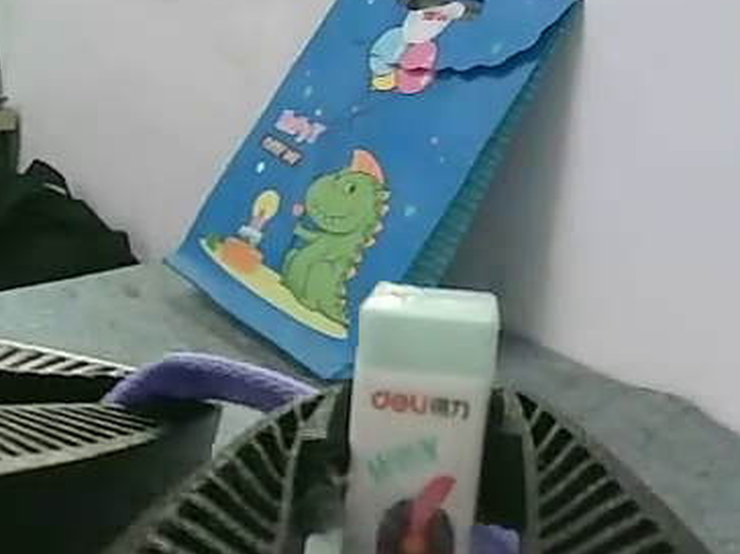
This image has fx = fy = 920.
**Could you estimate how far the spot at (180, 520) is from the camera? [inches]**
It's 3.9 in away.

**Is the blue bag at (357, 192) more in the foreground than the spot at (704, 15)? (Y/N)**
N.

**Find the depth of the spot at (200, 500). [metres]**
Maybe 0.102 m.

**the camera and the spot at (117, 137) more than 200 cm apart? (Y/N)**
N.

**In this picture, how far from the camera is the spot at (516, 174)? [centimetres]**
58.9 cm from the camera.

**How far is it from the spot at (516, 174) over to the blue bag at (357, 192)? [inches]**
Best guess: 4.1 in.

